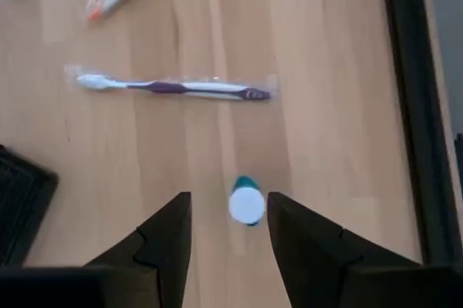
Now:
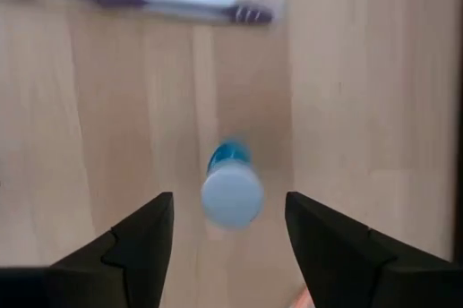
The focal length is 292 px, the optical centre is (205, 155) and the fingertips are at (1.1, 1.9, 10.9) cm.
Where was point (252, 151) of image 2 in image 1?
[262, 186]
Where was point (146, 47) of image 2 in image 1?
[185, 118]
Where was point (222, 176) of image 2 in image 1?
[240, 196]
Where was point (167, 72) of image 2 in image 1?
[200, 134]
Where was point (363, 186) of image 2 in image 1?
[347, 209]
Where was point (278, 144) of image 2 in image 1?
[281, 182]
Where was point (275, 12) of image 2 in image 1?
[271, 93]
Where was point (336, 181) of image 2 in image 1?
[326, 206]
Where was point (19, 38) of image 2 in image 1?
[100, 115]
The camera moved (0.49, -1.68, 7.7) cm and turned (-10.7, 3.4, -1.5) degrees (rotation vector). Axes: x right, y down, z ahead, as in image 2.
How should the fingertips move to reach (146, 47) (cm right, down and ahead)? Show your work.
Same point in image 1: (185, 118)
Lens distortion: small
Corrected for the turn = (185, 118) rotated by (10.7, -3.4, 1.5) degrees = (168, 59)
Disparity in x = 168 − 146 = 22 px
Pixels from centre = 168 − 205 = -37 px
Depth = (focal length × move right − pixels from centre × move ahead) ÷ disparity = (292 × 0.49 − (-37) × 7.7) ÷ 22 = (143.08 − (-284.9)) ÷ 22 = 427.98 ÷ 22 = 19.5 cm
Right of the camera = (x − centre x) × depth ÷ focal length = (146 − 205) × 19.5 ÷ 292 = -3.9 cm
Down from the camera = (y − centre y) × depth ÷ focal length = (47 − 155) × 19.5 ÷ 292 = -7.2 cm
From the fingertips = (right, down, depth) − fingertips = (-3.9, -7.2, 19.5) − (1.1, 1.9, 10.9) = (-5.0, -9.1, 8.6) cm
Between the fingers? no
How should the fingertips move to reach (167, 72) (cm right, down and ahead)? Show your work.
Same point in image 1: (200, 134)
Lens distortion: small
Corrected for the turn = (200, 134) rotated by (10.7, -3.4, 1.5) degrees = (183, 77)
Disparity in x = 183 − 167 = 16 px
Pixels from centre = 183 − 205 = -22 px
Depth = (focal length × move right − pixels from centre × move ahead) ÷ disparity = (292 × 0.49 − (-22) × 7.7) ÷ 16 = (143.08 − (-169.4)) ÷ 16 = 312.48 ÷ 16 = 19.5 cm
Right of the camera = (x − centre x) × depth ÷ focal length = (167 − 205) × 19.5 ÷ 292 = -2.5 cm
Down from the camera = (y − centre y) × depth ÷ focal length = (72 − 155) × 19.5 ÷ 292 = -5.5 cm
From the fingertips = (right, down, depth) − fingertips = (-2.5, -5.5, 19.5) − (1.1, 1.9, 10.9) = (-3.6, -7.4, 8.6) cm
Between the fingers? no
